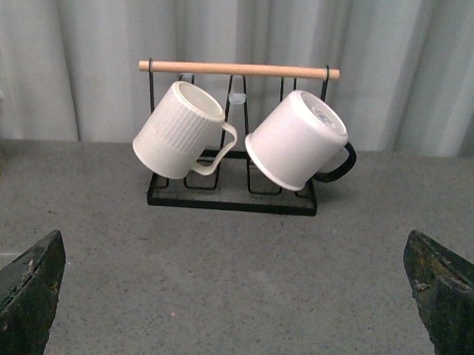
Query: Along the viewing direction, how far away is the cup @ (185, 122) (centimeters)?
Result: 47.2 cm
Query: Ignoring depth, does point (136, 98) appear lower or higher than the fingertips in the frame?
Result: higher
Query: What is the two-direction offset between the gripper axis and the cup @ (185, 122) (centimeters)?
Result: 1.7 cm left, 14.1 cm down
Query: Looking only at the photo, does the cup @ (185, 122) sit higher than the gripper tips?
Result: yes
